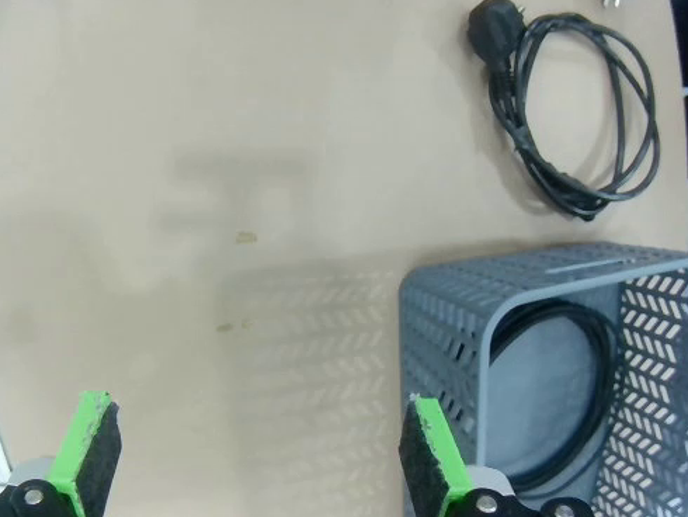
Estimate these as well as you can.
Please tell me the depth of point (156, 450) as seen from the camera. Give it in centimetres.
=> That's 31.2 cm.
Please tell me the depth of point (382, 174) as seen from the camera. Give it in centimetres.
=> That's 32.5 cm.
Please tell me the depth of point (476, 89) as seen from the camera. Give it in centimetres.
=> That's 33.4 cm.
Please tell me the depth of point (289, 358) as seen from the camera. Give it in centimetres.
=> That's 32.7 cm.
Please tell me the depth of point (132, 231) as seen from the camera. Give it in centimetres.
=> That's 28.9 cm.
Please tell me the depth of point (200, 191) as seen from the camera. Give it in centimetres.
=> That's 29.7 cm.
